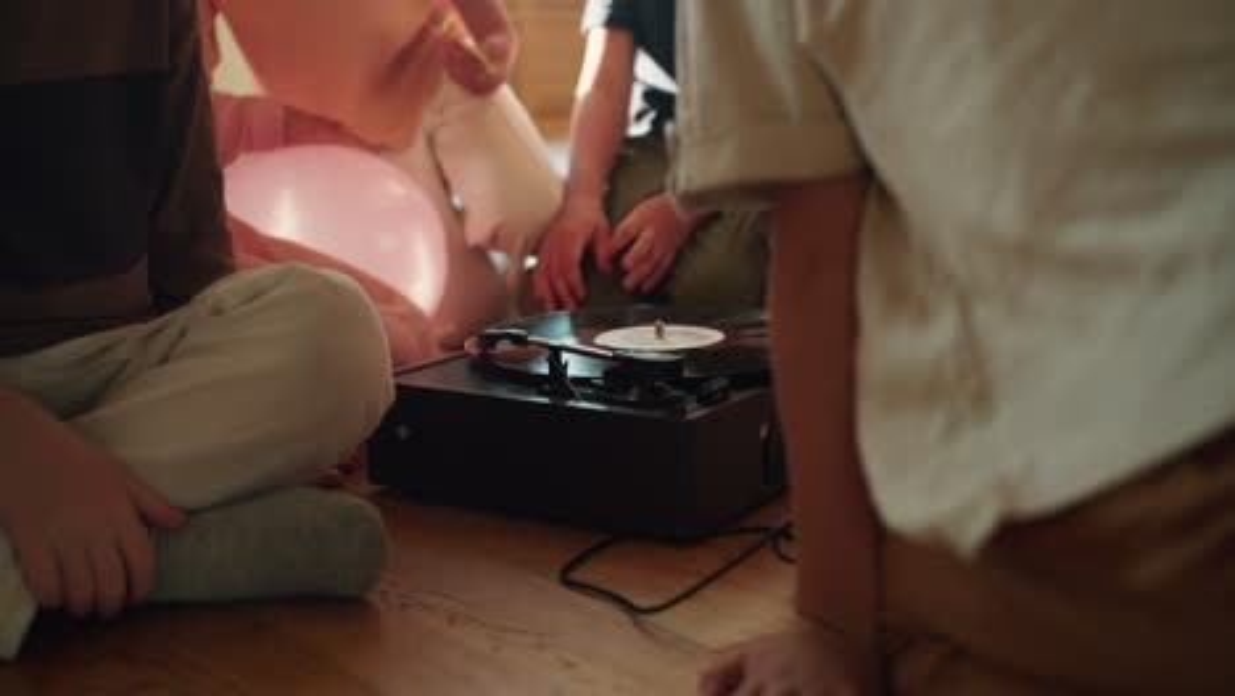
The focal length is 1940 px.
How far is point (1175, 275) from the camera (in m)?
1.132
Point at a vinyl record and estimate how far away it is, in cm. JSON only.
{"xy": [595, 322], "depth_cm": 185.9}
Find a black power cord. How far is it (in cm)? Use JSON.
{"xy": [695, 586], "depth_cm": 153.6}
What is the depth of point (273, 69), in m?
2.039
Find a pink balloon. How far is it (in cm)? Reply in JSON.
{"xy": [347, 212], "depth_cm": 198.3}
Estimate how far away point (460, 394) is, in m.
1.683
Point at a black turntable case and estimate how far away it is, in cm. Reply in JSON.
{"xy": [576, 452], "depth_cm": 162.9}
